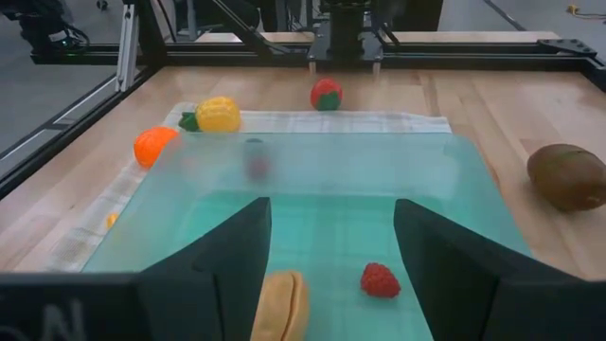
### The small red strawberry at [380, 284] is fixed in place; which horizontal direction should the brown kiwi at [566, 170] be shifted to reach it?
Left

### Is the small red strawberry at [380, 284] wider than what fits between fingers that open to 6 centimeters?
No

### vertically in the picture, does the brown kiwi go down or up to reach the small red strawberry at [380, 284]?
Down

